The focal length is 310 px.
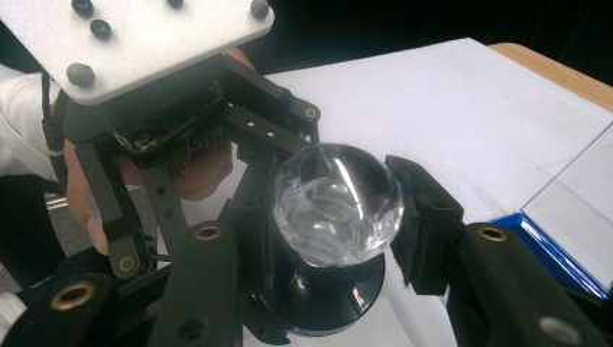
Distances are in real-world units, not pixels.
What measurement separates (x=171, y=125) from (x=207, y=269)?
0.082 m

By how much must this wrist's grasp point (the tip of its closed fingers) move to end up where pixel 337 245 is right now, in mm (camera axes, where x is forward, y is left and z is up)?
(-34, 1, -9)

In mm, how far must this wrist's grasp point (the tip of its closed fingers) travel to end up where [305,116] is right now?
54

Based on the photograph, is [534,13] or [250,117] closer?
[250,117]

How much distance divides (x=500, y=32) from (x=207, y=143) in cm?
145.6

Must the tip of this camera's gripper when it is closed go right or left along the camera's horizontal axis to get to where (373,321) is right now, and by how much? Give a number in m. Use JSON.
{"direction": "right", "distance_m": 0.035}

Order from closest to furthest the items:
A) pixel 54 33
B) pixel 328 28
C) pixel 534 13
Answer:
pixel 54 33 < pixel 328 28 < pixel 534 13

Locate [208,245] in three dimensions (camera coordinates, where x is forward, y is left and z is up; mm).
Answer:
(68, 21, -15)

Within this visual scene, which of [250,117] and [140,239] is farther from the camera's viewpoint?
[250,117]

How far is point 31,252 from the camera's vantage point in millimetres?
329

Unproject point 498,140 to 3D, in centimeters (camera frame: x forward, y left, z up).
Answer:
(32.5, -20.1, 3.5)

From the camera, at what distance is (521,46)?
1.731ft

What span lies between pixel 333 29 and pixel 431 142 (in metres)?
0.866

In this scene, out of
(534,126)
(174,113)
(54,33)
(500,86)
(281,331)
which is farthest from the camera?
(500,86)

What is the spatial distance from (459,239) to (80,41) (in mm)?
106

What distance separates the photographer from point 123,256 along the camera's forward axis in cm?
11.2

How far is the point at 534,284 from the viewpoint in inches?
2.21

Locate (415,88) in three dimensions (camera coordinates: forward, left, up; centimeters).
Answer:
(40.2, -14.2, 11.0)

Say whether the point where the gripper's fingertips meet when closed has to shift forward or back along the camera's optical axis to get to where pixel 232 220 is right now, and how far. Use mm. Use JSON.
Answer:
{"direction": "back", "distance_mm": 36}

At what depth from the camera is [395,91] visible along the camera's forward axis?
39.9cm

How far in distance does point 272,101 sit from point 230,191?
0.496 feet

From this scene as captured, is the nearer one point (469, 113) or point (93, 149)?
point (93, 149)

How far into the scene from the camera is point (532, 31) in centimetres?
116.9

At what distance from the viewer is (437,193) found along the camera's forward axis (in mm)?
83

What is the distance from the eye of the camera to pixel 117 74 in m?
0.082

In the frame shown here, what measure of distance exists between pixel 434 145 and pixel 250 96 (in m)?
0.234

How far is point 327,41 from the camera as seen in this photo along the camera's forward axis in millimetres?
1074
